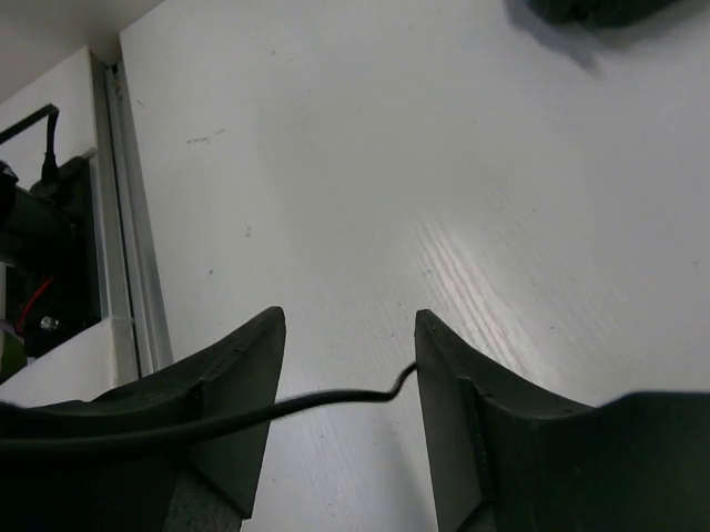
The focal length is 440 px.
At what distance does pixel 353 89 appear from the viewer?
34.6 cm

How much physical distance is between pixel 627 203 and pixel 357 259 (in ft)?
0.519

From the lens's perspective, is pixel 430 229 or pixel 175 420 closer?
pixel 175 420

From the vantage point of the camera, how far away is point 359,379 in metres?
0.250

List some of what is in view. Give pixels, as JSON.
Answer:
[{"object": "cable", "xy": [322, 399]}]

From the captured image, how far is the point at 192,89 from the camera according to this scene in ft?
1.395

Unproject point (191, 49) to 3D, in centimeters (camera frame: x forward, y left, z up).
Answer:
(45.5, 18.3, 22.5)

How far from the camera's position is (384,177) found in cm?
30.1

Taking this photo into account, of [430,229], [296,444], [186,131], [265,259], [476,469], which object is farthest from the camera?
[186,131]

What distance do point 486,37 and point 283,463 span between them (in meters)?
0.321

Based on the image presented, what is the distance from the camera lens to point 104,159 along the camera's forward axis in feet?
1.424

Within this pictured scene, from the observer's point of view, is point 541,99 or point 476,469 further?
point 541,99

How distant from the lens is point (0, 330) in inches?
15.03

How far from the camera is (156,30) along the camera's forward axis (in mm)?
498

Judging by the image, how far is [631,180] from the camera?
0.788 ft

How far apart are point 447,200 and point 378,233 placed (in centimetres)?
4.9

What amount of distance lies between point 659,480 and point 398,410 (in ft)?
0.705

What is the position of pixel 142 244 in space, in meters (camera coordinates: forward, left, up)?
(0.371, 0.190, 0.016)
